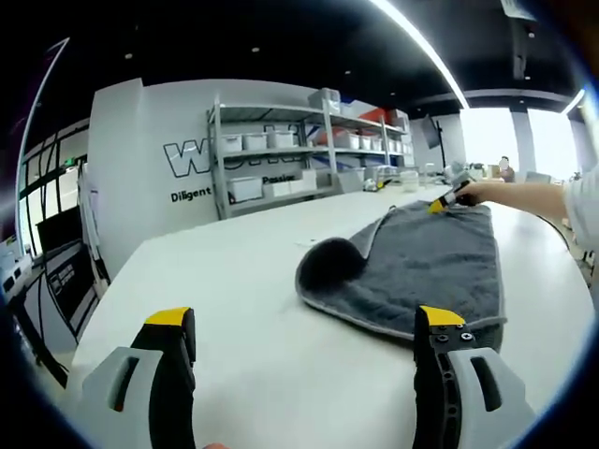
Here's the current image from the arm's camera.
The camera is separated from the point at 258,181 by 7.6 ft.
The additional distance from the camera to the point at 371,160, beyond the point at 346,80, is 3.9 ft.
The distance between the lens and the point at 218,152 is 5.7 ft.
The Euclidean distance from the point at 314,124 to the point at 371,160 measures 5.3 ft.
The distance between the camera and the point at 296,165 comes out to 9.9 ft.
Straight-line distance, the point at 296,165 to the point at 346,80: 6.2 ft.
